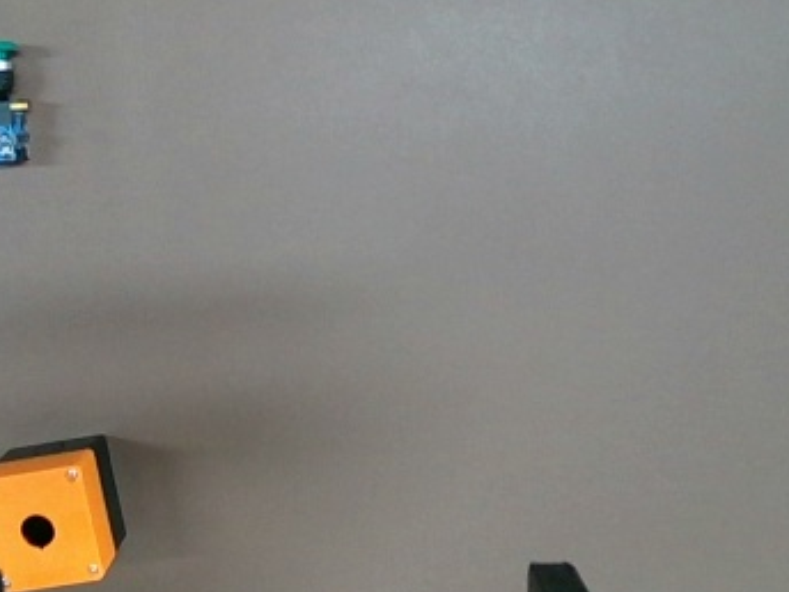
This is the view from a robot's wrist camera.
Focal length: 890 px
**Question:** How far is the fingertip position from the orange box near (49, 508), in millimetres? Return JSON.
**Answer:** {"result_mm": 445}

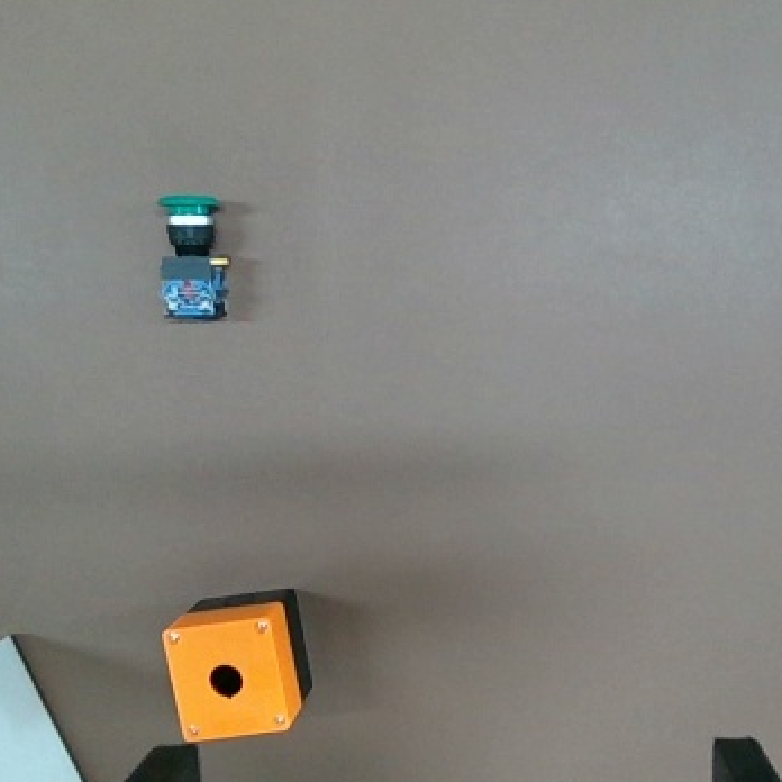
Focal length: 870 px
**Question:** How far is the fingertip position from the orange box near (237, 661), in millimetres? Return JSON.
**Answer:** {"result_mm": 441}

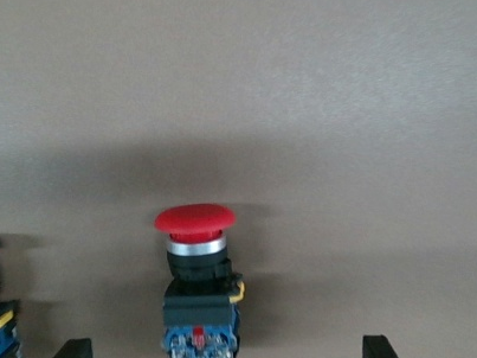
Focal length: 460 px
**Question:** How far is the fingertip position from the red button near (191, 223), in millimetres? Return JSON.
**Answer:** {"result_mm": 69}

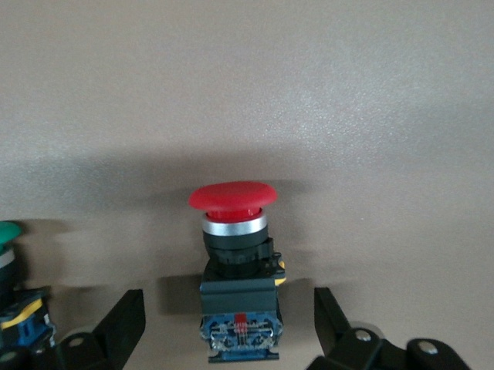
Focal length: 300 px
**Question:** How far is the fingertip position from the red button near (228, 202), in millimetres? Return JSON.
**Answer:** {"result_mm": 63}

